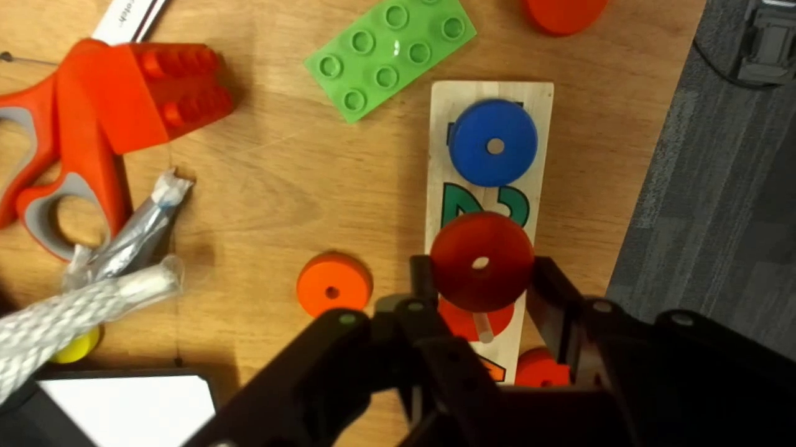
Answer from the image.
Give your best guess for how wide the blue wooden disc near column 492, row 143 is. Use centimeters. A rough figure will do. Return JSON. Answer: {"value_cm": 4}
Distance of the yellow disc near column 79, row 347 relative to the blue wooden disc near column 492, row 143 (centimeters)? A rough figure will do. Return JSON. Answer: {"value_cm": 23}
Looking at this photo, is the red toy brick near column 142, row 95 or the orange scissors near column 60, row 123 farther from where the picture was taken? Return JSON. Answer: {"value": "orange scissors"}
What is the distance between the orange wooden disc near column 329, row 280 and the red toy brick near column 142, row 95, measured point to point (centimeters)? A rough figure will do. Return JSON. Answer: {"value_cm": 12}
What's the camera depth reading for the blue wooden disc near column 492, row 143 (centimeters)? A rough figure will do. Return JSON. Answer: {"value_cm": 20}
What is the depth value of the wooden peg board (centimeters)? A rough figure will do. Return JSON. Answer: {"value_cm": 22}
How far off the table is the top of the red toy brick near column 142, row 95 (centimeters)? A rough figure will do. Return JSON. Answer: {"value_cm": 6}
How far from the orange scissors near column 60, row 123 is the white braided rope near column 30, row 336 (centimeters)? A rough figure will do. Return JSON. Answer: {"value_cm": 9}
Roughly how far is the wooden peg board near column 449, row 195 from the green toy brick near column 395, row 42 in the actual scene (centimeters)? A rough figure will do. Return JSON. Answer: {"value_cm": 7}
